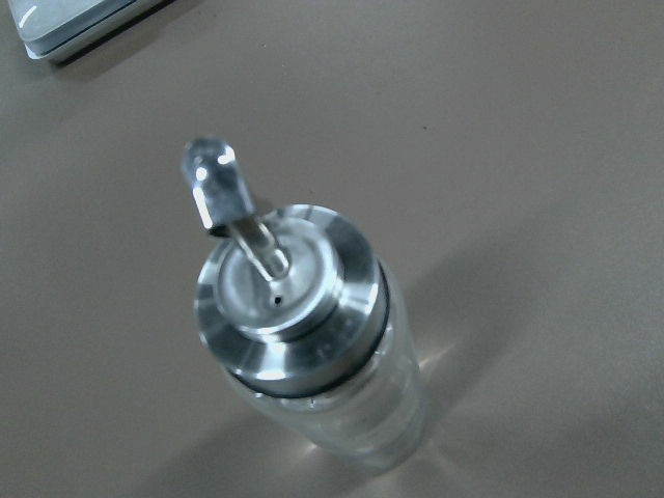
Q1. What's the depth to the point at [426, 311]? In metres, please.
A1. Looks like 0.284 metres.

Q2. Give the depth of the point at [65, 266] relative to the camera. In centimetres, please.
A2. Around 36.8 centimetres.

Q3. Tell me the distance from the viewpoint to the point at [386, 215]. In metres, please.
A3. About 0.322 metres.

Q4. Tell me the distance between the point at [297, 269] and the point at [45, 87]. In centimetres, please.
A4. The distance is about 49.8 centimetres.

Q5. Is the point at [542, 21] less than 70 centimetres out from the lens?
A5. Yes

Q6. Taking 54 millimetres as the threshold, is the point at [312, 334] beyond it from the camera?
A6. Yes

